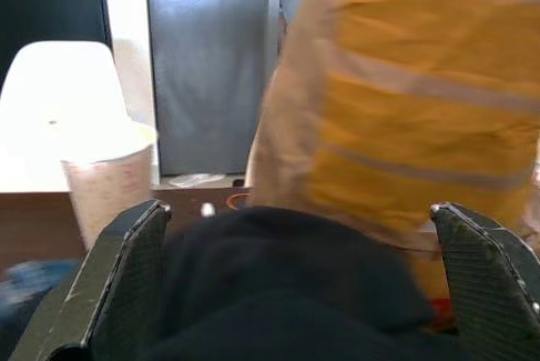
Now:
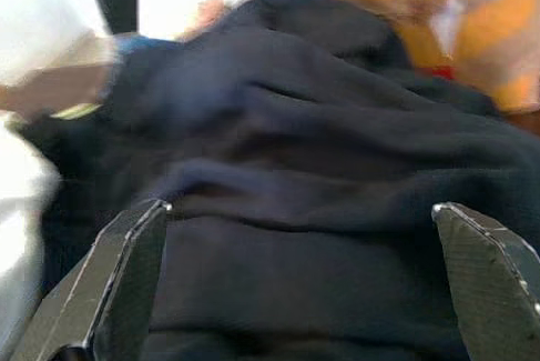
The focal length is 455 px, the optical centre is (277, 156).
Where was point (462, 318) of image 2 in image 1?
on the gripper
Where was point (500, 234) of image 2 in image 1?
on the gripper
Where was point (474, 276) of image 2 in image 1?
on the gripper
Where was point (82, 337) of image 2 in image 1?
on the gripper
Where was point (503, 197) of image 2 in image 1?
out of view
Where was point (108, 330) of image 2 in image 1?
on the gripper
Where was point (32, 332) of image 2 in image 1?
on the gripper
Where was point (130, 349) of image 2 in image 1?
on the gripper
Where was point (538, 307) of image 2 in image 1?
on the gripper
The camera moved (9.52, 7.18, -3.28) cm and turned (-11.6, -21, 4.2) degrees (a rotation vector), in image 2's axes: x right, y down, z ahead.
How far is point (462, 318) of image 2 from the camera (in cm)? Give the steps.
Same point in image 1: it moves with the camera, so can't triangulate
Estimated depth ≈ 9.5 cm
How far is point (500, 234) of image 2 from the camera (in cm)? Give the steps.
Same point in image 1: it moves with the camera, so can't triangulate
Estimated depth ≈ 8.8 cm
